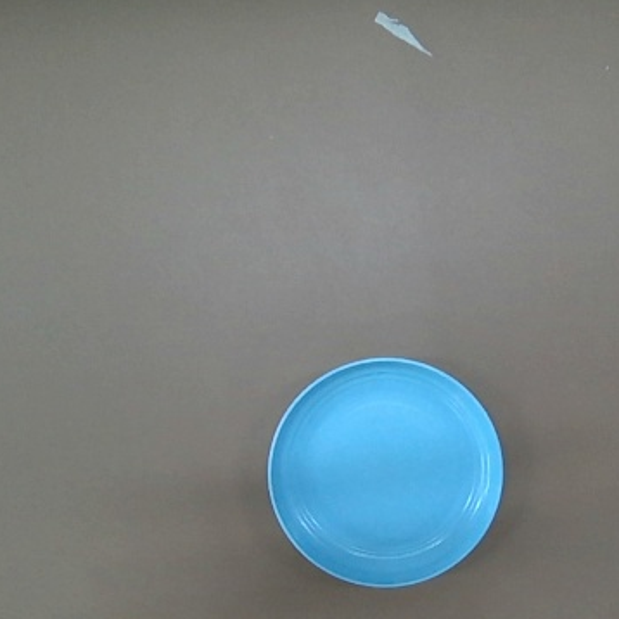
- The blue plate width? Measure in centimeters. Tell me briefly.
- Probably around 19.6 cm.
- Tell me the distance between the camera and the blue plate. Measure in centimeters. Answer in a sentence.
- It's about 58.0 cm away.
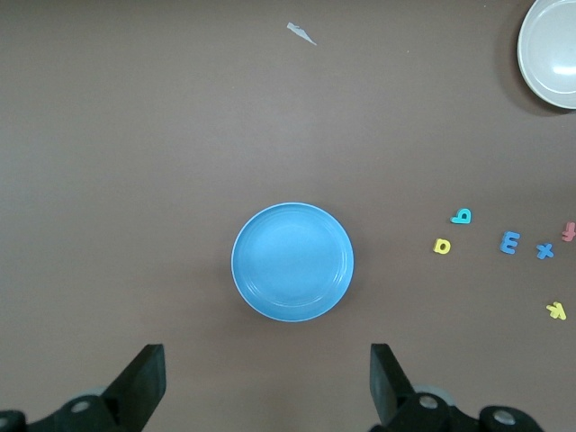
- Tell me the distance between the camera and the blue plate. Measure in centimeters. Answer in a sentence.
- It's about 58.0 cm away.
